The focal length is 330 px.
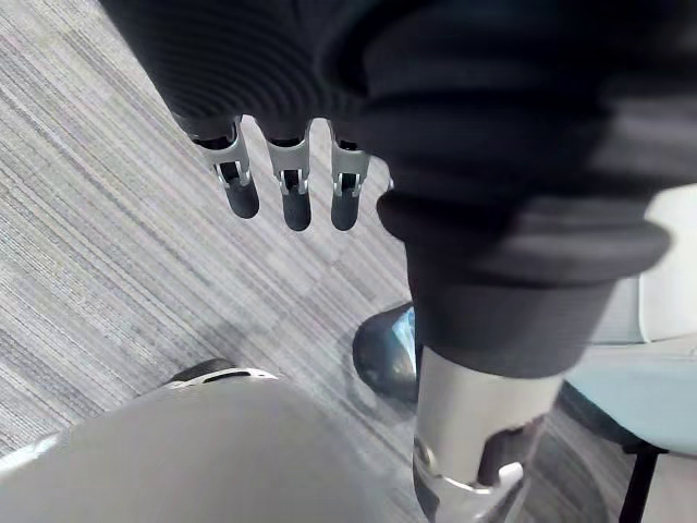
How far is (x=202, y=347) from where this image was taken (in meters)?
0.545

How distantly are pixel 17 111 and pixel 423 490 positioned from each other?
72.6cm

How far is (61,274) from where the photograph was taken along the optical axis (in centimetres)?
48.1

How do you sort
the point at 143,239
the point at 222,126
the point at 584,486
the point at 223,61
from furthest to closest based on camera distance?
the point at 584,486 > the point at 143,239 > the point at 222,126 > the point at 223,61

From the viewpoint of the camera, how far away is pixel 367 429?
64.6 cm

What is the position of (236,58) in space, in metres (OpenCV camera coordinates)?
(-0.023, -0.041, 0.063)

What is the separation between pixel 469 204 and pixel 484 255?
0.011 m

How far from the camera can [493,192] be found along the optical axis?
6.3cm

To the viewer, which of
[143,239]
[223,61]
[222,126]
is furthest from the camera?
[143,239]

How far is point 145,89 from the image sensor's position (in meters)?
0.574

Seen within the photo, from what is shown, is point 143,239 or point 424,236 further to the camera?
point 143,239

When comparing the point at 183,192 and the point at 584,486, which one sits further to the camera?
the point at 584,486

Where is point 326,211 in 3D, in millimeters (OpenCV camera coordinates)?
(-65, -128, 691)

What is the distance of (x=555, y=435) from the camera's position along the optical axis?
2.775 ft

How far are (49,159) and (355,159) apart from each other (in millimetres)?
600

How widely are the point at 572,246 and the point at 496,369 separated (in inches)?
1.52

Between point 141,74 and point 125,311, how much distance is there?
1.350 feet

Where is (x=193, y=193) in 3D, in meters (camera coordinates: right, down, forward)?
(-0.288, -0.140, 0.579)

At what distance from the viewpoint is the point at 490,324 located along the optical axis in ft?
0.253

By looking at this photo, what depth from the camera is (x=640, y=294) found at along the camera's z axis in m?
0.611

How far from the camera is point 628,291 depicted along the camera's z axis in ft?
2.066

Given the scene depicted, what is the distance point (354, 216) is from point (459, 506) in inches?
5.98

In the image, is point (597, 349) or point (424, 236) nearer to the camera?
point (424, 236)
